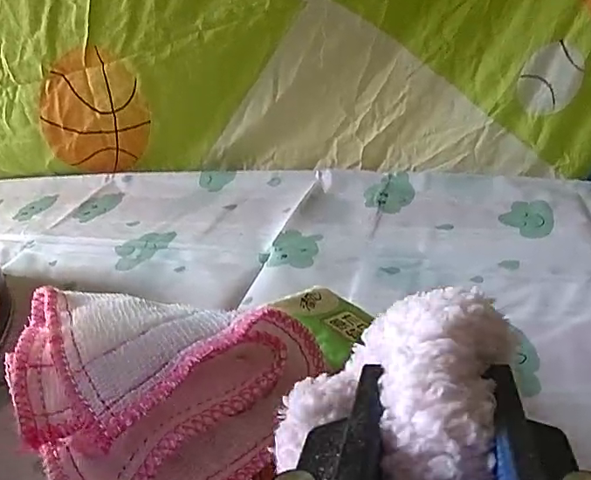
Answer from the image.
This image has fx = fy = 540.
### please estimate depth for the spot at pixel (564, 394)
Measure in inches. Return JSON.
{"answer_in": 8.6}

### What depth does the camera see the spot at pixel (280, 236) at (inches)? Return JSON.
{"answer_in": 15.6}

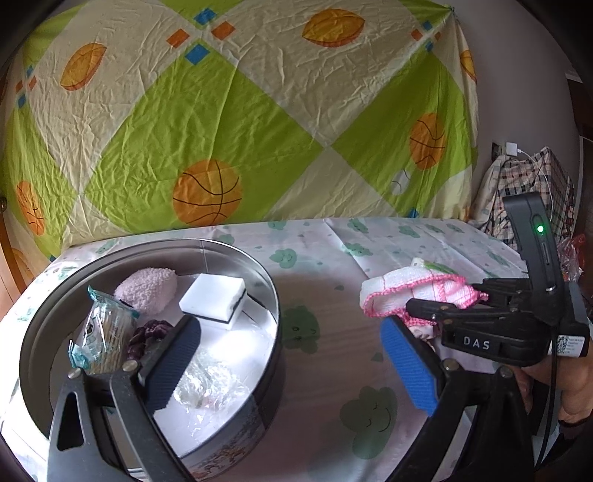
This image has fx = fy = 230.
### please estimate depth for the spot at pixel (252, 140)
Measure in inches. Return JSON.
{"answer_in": 15.3}

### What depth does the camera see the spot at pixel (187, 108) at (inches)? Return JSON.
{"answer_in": 12.8}

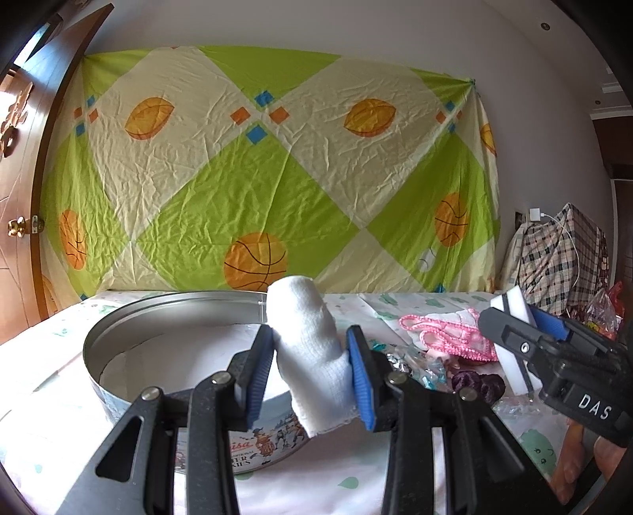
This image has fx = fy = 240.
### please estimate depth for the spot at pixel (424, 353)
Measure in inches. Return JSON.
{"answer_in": 9.1}

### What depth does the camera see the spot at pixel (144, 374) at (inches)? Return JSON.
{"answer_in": 8.1}

